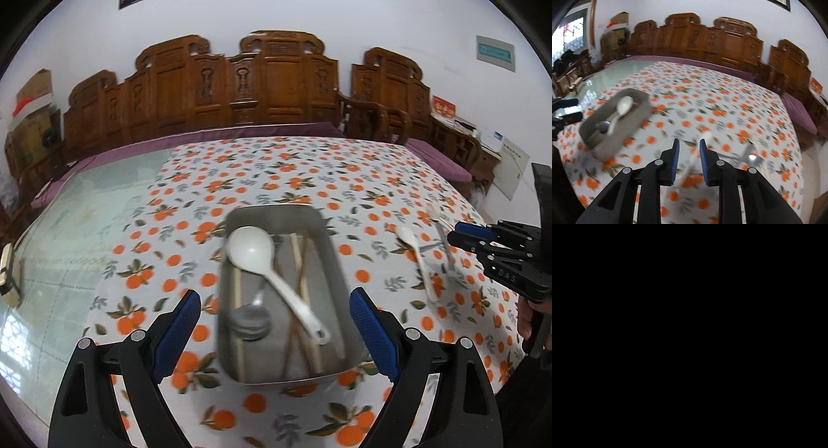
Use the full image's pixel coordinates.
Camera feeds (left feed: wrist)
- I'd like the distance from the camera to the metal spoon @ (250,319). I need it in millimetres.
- ~200 millimetres
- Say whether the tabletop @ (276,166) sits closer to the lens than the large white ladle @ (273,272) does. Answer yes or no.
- No
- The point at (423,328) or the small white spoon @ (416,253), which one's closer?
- The point at (423,328)
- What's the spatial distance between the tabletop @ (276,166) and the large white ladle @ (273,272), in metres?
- ~0.314 metres
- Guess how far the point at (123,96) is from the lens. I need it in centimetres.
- ~91.8 centimetres
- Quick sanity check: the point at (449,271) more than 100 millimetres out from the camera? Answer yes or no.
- Yes
